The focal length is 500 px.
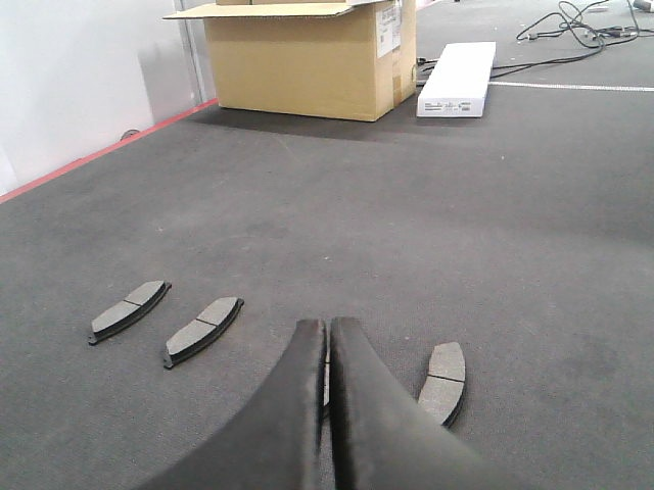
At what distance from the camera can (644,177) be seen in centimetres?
79.0

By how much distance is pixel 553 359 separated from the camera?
0.48 meters

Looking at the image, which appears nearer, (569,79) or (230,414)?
(230,414)

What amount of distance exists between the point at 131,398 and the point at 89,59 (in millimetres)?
887

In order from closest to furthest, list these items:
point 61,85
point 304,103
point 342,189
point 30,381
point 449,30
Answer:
point 30,381 → point 342,189 → point 61,85 → point 304,103 → point 449,30

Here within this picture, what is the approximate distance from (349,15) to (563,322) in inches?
30.50

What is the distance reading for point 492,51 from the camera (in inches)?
55.43

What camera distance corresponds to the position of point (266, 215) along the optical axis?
789 mm

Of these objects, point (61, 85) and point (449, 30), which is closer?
point (61, 85)

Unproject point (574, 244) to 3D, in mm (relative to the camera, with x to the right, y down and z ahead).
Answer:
(316, 19, 645)

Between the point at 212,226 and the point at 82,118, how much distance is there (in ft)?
1.80

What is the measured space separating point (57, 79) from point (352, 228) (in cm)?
74.2

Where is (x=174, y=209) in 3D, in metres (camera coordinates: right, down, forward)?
(-0.251, -0.032, 0.838)

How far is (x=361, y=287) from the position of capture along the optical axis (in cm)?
60.6

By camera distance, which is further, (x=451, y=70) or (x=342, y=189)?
(x=451, y=70)

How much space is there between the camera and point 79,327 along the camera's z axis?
59.1 cm

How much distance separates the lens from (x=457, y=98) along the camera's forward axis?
1094 millimetres

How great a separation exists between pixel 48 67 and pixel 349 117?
2.082 ft

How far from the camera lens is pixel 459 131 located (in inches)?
40.91

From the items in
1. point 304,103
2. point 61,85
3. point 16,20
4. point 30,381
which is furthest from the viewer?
point 304,103

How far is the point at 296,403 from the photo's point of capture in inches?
3.38

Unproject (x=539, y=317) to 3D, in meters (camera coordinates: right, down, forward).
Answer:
(0.223, 0.093, 0.532)

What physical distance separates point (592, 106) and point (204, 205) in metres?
0.85
